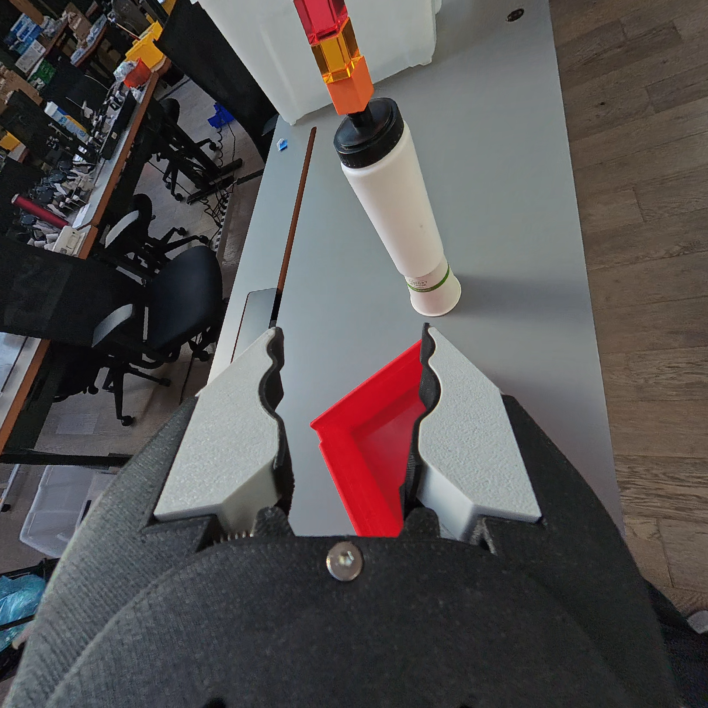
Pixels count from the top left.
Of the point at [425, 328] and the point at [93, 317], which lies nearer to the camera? Closer: the point at [425, 328]
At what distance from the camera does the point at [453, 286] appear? About 48.3 cm from the camera.
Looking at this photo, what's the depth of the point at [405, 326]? About 53.8 cm from the camera.
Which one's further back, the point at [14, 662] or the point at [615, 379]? I'd go with the point at [14, 662].
